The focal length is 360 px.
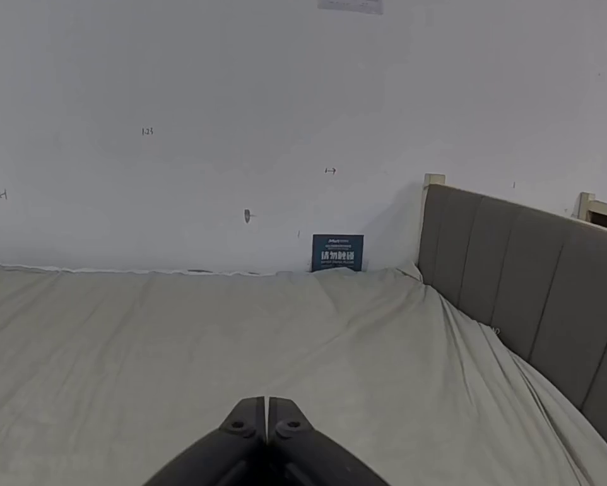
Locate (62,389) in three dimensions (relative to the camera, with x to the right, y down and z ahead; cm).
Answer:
(-40.3, 25.1, 48.1)

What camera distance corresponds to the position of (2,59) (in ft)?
3.040

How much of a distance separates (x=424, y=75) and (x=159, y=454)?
4.246ft

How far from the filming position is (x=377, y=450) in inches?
17.17

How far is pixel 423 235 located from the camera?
1.141 metres

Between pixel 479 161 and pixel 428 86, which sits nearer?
pixel 428 86

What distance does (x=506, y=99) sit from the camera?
3.864 feet

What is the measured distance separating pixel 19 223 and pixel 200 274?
0.785m

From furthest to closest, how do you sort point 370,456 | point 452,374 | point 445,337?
point 445,337, point 452,374, point 370,456

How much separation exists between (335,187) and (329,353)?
66.2 centimetres

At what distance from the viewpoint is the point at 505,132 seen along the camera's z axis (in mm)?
1209

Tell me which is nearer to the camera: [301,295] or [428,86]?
[301,295]

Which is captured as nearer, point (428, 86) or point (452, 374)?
point (452, 374)

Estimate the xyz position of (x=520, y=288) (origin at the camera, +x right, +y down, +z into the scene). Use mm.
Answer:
(430, 88, 624)

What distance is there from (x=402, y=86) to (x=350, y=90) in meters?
0.189

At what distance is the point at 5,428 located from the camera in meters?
0.361

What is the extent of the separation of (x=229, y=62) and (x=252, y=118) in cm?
20.6

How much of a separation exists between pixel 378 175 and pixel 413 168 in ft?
0.431

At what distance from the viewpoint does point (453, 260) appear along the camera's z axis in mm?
920

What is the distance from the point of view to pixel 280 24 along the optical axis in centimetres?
104.4

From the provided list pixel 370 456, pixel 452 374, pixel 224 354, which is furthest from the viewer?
pixel 224 354

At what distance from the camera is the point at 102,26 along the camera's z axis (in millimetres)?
965

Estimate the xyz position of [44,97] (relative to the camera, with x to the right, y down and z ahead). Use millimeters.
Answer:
(-926, -535, 999)
